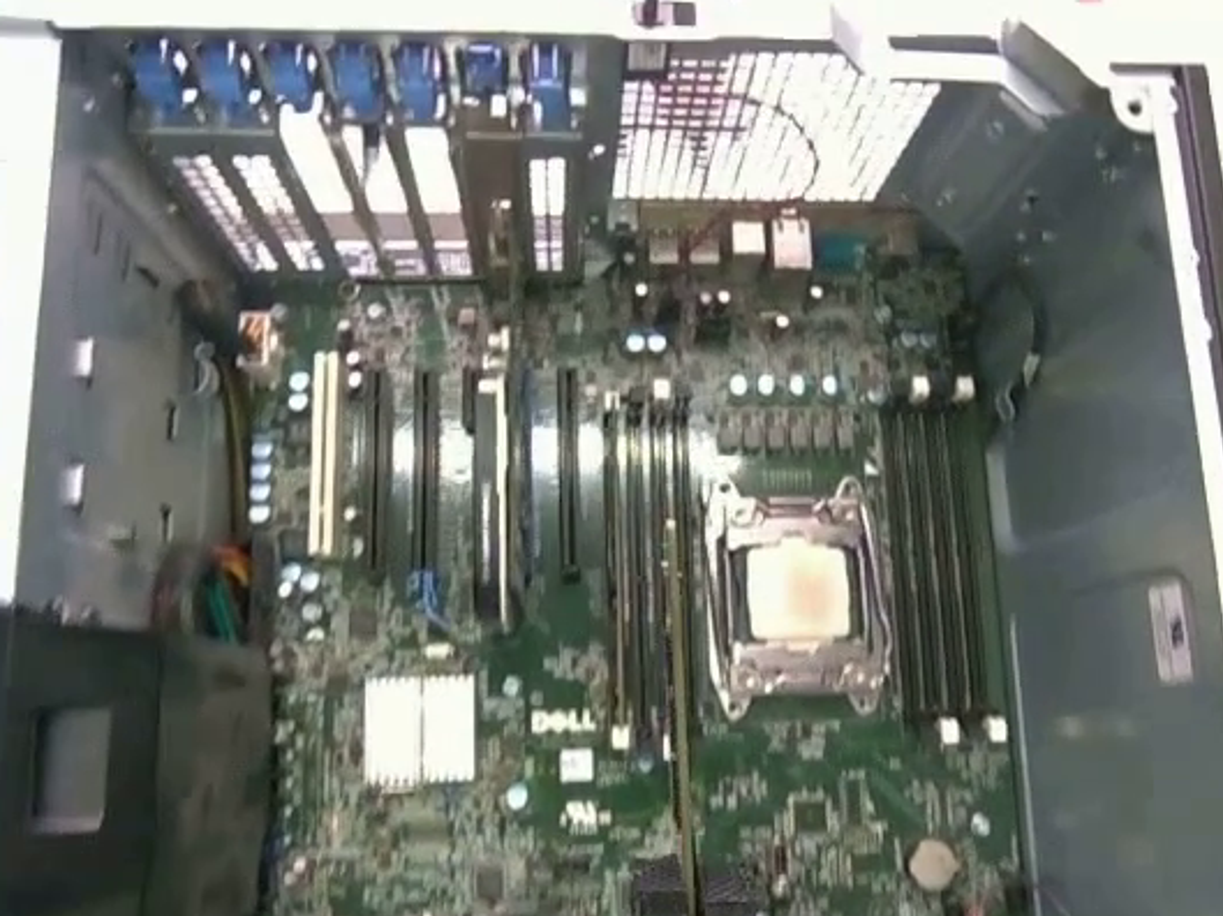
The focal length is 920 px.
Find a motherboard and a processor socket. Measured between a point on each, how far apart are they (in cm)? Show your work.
Motherboard: pixel (623, 549), depth ≈ 39.3 cm
Processor socket: pixel (798, 614), depth ≈ 38.8 cm
Difference across the image ≈ 7.9 cm
Depth difference = 39.3 - 38.8 = 0.5 cm
Total distance = sqrt(difference across the image^2 + depth difference^2) = sqrt(7.9^2 + 0.5^2) = 7.9 cm
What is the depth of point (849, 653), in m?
0.387
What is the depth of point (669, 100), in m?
0.320
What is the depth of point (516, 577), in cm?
33.6
